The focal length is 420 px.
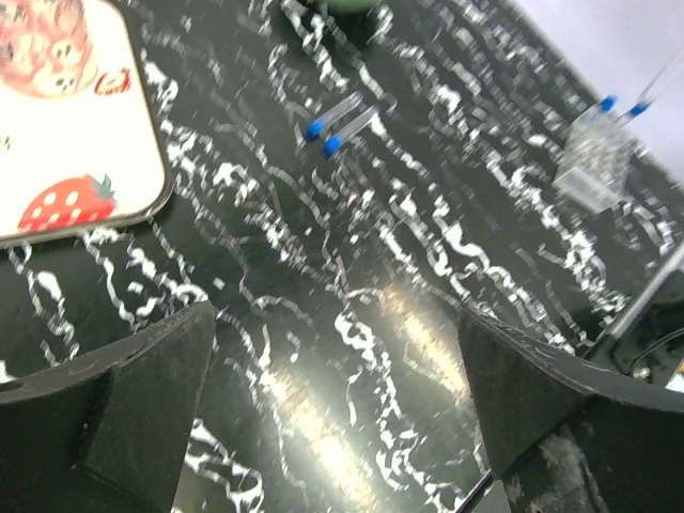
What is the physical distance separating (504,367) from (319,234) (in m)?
0.328

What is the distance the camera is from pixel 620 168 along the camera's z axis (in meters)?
0.558

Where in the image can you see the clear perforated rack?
(593, 160)

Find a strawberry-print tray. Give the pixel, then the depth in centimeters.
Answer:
(75, 160), 37.5 centimeters

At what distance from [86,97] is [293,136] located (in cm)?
20.3

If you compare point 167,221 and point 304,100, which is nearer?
point 167,221

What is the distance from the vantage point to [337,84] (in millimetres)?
502

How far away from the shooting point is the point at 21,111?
37.7cm

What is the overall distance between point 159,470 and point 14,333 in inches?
11.80

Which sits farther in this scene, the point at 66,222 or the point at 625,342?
the point at 625,342

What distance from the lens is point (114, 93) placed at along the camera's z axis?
406 millimetres

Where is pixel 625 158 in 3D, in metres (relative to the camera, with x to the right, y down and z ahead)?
(0.390, -0.141, 0.570)

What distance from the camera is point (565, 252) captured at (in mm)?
517

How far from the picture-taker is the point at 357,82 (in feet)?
1.683

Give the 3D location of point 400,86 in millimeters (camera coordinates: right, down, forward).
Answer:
(73, -224, 533)

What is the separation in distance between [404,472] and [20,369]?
12.69 inches

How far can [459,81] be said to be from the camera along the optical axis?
1.862 ft

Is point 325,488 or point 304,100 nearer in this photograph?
point 325,488

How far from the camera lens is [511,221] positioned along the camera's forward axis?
0.507 metres
